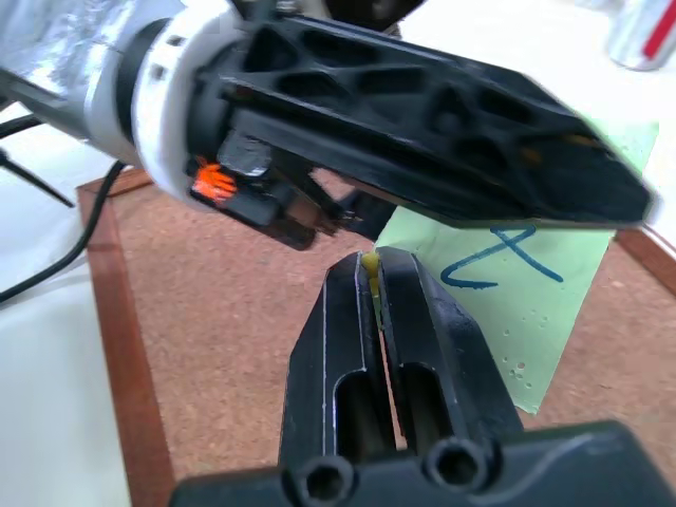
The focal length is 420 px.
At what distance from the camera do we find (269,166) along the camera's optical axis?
0.304ft

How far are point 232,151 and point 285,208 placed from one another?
18mm

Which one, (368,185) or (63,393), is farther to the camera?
(63,393)

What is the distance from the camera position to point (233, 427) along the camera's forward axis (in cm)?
18.2

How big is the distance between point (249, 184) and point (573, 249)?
76 mm

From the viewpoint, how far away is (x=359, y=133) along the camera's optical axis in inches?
3.13

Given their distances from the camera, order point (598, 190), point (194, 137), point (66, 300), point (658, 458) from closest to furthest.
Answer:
point (598, 190) → point (194, 137) → point (658, 458) → point (66, 300)

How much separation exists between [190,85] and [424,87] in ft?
0.179

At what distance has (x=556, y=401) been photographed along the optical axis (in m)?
0.192

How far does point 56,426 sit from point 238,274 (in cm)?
10.5

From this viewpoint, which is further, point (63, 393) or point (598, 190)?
point (63, 393)

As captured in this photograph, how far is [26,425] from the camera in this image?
0.182m

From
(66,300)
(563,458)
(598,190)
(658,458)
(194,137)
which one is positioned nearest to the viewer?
(563,458)

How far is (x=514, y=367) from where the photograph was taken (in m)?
0.095

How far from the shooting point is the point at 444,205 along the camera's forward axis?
3.30 inches

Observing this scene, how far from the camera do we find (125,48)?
0.350ft

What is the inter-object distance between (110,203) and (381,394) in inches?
9.25

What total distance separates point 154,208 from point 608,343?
255 mm

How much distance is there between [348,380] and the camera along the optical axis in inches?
2.50

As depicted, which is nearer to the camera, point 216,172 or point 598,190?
point 598,190

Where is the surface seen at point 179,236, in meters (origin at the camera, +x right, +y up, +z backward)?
(-0.087, 0.010, -0.234)

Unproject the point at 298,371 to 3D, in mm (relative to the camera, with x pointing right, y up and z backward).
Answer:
(-6, -19, -67)

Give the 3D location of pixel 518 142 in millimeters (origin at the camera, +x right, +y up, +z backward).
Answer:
(32, 19, -73)
